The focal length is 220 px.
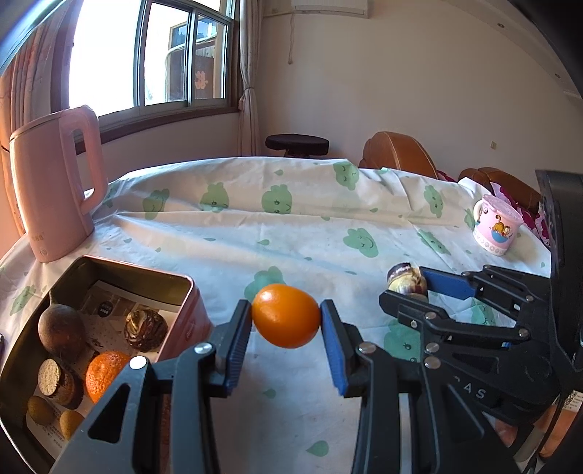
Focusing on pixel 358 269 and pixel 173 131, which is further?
pixel 173 131

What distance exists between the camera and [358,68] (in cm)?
163.4

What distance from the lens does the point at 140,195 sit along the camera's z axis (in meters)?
0.293

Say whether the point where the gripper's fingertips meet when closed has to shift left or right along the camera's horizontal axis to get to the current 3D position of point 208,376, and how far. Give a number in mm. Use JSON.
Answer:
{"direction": "left", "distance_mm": 27}

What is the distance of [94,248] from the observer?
0.230 metres

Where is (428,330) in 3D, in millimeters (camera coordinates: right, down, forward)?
(80, 45, 100)

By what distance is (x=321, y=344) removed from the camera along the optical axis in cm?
15.8

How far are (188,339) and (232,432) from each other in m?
0.068

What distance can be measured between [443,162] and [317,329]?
2.740 metres

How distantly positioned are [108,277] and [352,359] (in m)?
0.222

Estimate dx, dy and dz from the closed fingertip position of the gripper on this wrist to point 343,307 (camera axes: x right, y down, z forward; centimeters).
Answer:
(5.2, 1.7, 5.9)

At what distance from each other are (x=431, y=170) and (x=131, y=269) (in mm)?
1375

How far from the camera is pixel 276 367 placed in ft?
0.464

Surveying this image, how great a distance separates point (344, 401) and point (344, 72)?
255.6 centimetres

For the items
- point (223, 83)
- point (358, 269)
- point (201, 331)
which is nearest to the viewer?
point (201, 331)

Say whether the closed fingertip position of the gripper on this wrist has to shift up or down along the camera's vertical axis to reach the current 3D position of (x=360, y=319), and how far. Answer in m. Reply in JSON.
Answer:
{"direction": "down", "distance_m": 0.026}

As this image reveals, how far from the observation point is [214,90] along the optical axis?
165.0 centimetres

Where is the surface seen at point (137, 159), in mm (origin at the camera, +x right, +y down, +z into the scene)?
(-855, -517, 1003)

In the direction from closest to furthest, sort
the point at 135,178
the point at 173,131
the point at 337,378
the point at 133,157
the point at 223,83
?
the point at 337,378, the point at 135,178, the point at 133,157, the point at 173,131, the point at 223,83

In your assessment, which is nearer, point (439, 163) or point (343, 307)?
point (343, 307)

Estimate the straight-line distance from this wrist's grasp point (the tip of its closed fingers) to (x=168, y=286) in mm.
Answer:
96

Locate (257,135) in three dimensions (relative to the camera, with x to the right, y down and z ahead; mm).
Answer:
(-283, -1172, 2079)

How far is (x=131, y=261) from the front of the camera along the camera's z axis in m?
0.217

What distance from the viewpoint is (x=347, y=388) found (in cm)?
6.4

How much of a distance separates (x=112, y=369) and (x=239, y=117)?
2349 mm

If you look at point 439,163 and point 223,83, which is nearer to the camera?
point 223,83

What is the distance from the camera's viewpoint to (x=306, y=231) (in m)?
0.287
